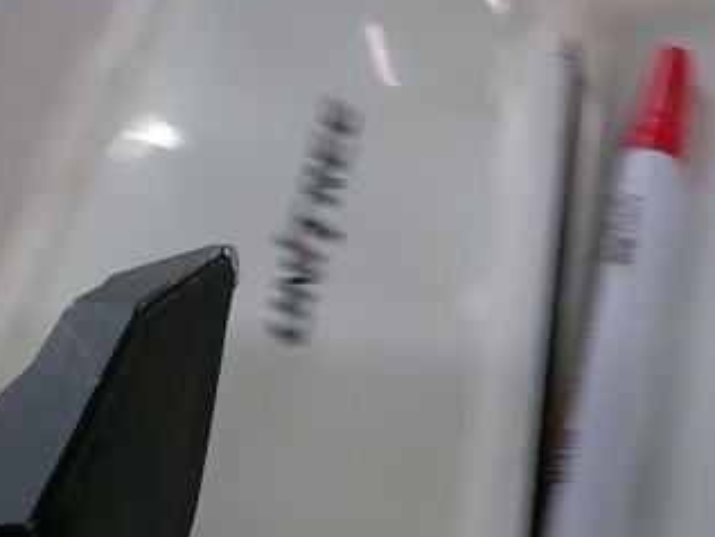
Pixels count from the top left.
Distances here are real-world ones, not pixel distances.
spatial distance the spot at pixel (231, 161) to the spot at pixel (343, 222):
2.4 cm.
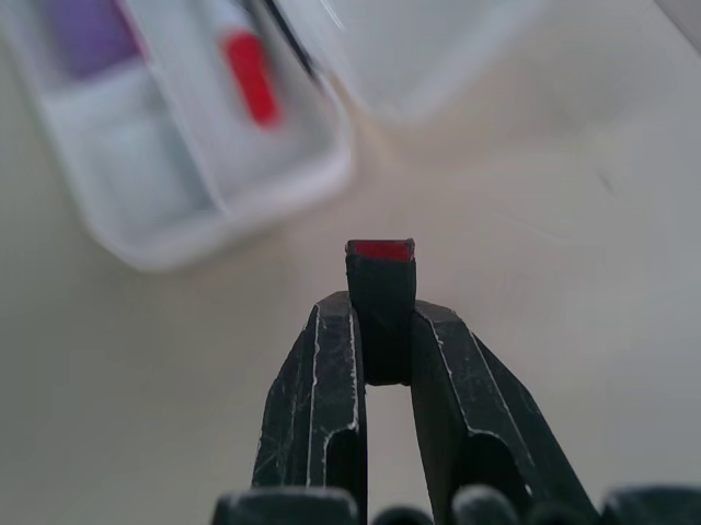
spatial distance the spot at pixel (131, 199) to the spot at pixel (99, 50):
6.0 cm.
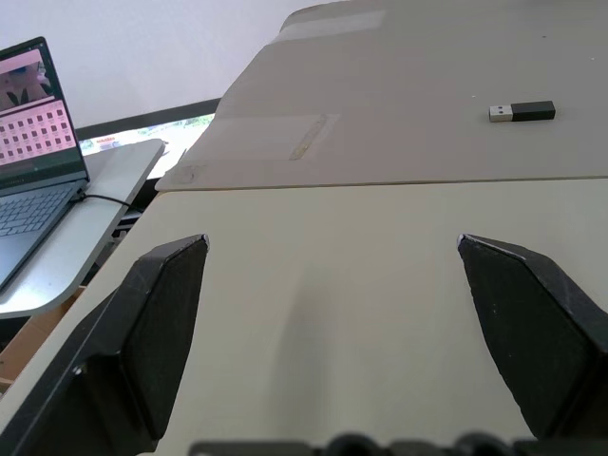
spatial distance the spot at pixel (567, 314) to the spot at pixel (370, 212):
14.4 cm.
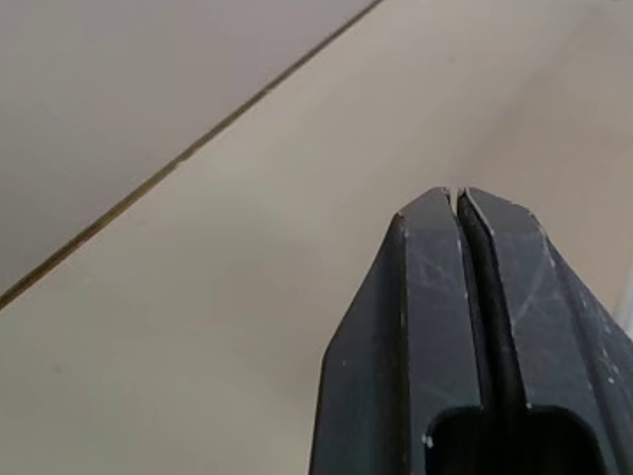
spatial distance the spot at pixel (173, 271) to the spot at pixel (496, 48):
13.8 cm.
